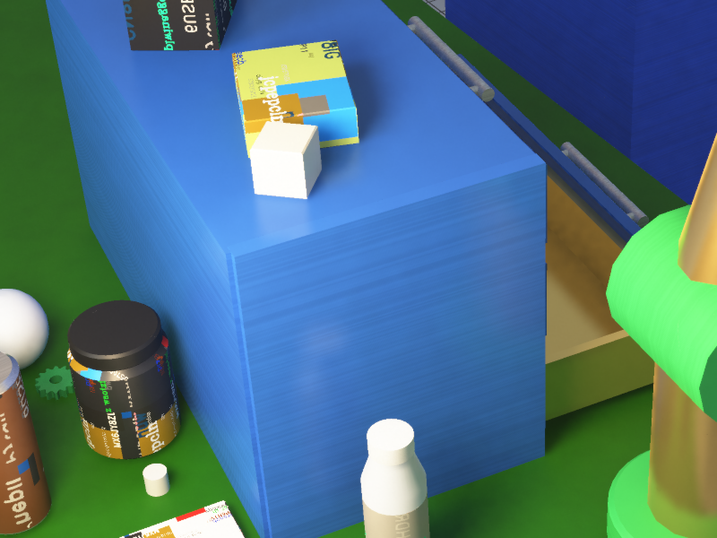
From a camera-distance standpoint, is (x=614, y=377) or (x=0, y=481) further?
(x=614, y=377)

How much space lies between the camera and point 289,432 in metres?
1.105

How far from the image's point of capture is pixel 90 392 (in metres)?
1.207

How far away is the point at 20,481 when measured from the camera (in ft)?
3.815

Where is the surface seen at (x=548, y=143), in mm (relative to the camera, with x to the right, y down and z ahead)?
(161, -106, 1413)

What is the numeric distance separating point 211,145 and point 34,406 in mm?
310

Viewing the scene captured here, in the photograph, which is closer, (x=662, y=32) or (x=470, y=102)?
(x=470, y=102)

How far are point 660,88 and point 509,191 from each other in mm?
1444

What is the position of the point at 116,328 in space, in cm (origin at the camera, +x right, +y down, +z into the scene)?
(-17.5, 4.3, 121.0)

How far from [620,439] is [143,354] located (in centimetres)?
35.5

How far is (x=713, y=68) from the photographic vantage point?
2.488 metres

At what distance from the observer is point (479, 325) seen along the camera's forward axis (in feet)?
3.686

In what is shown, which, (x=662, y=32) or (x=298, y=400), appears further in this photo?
(x=662, y=32)

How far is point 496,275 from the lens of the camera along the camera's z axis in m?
1.105

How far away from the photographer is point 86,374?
1.200 meters

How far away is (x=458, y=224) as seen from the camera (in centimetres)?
106.8

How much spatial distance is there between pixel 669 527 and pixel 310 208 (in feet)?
1.053
